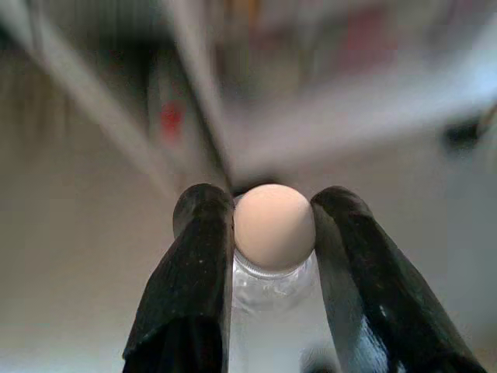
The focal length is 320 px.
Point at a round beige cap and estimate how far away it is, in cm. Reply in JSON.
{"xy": [273, 226], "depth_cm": 9.2}
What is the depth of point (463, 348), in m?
0.057
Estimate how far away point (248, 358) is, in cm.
63.5
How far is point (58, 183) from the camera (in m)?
0.841
